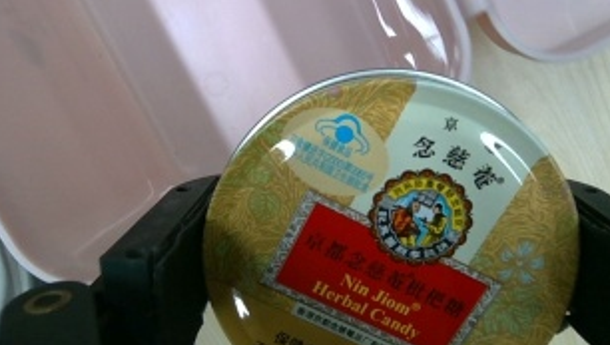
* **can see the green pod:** No.
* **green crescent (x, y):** Can't see any green crescent.
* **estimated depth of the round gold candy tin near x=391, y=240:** 2.7 inches.
